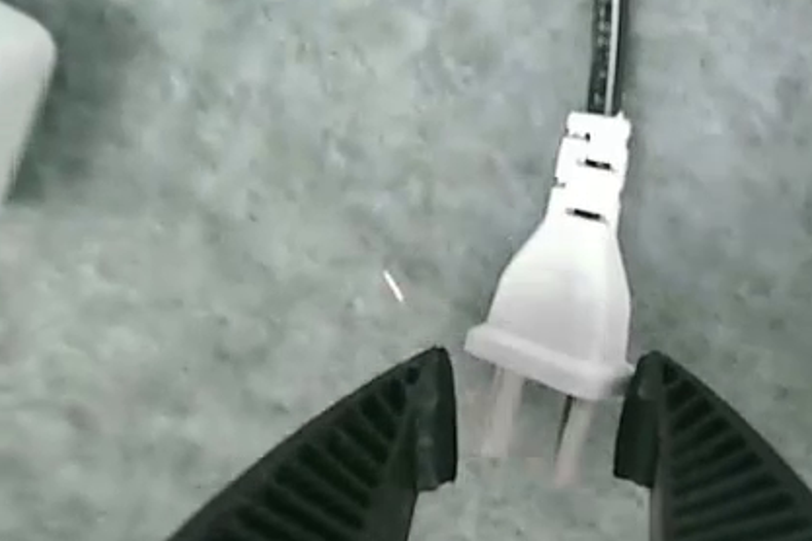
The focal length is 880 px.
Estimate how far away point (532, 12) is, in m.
0.12
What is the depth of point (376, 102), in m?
0.12
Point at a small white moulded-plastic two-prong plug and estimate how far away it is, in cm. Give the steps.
Location: (553, 331)
Edge pixels: (509, 264), (627, 319)
Span in the image = sqrt((627 - 509)**2 + (319 - 264)**2) = 130 px
True span ~ 2.0 cm
Distance from the camera = focal length * true span / span in the image = 880 * 2.0 / 130 = 13.5 cm
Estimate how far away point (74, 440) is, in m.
0.14
